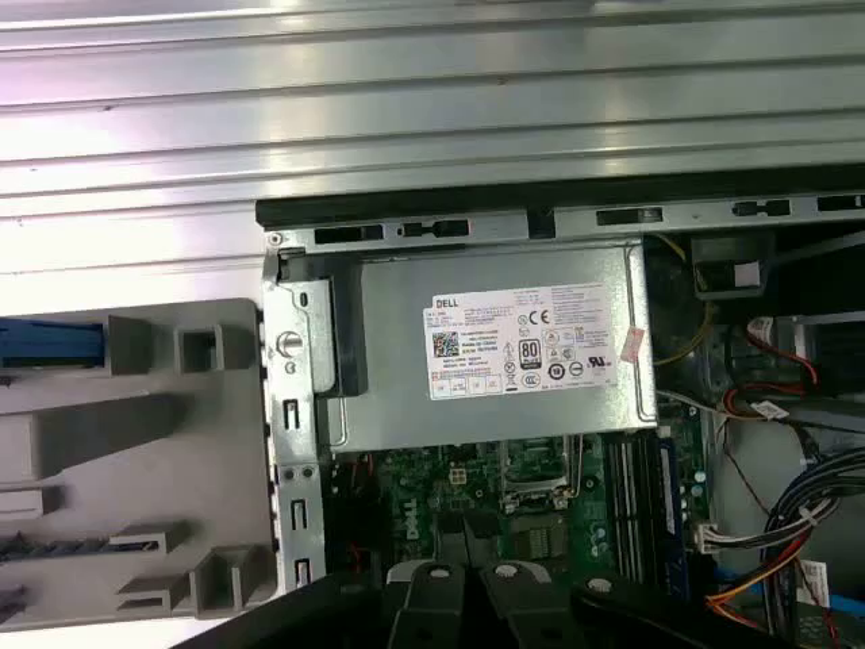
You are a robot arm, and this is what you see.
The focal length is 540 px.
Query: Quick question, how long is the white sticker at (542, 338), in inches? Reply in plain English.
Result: In real life, the white sticker at (542, 338) is about 3.0 inches long.
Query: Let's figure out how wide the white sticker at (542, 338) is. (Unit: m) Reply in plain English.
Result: The width of the white sticker at (542, 338) is 0.041 metres.
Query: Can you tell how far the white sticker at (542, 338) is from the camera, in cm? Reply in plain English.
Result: Relative to the camera, the white sticker at (542, 338) sits at a depth of 22.1 centimetres.
